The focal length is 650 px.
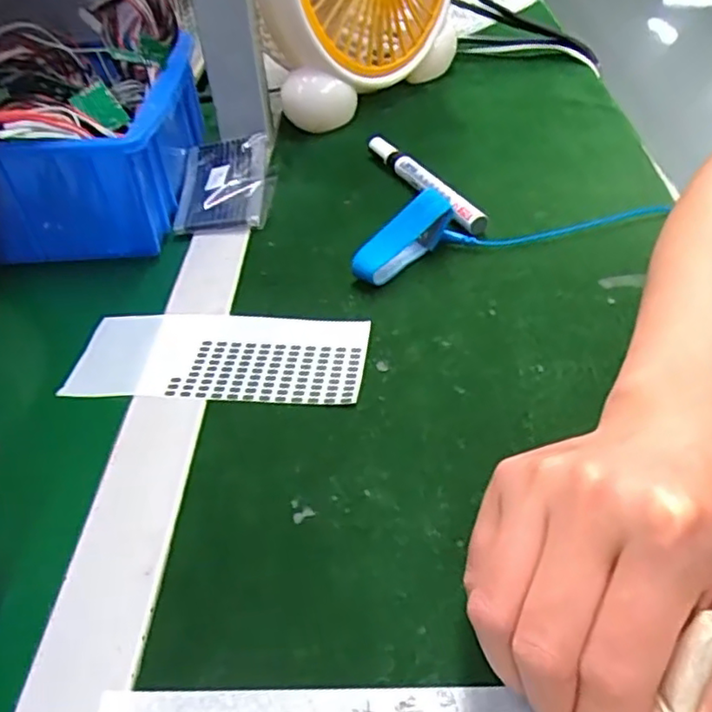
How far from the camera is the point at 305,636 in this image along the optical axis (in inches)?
9.53

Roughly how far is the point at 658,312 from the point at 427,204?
15.2cm

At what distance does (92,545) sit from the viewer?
0.893ft

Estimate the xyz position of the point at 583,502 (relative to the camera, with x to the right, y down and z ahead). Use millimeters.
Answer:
(67, 43, 191)

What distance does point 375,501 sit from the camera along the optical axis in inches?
11.17

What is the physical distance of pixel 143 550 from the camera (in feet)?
0.893

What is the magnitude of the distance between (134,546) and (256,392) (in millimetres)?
97

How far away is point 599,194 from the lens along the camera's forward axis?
45.3cm

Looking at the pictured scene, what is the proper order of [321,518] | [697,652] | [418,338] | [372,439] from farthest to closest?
[418,338] → [372,439] → [321,518] → [697,652]

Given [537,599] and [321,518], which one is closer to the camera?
[537,599]

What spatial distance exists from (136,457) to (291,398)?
7.9cm

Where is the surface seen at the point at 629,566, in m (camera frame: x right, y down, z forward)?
(0.076, 0.058, 0.180)

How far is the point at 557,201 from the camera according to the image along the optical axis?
0.455 m

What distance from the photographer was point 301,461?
0.988ft

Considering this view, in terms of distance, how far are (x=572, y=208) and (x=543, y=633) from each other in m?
0.330

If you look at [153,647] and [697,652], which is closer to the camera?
[697,652]

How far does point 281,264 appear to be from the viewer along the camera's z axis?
0.418 metres

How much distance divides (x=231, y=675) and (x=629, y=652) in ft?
0.451

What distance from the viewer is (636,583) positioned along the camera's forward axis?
0.583 ft

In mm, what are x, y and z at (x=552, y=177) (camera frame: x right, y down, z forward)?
(147, -133, 484)

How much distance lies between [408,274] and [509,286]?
0.061 meters

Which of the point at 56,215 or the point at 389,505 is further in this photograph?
the point at 56,215

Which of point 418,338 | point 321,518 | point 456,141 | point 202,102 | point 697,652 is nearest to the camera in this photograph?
point 697,652
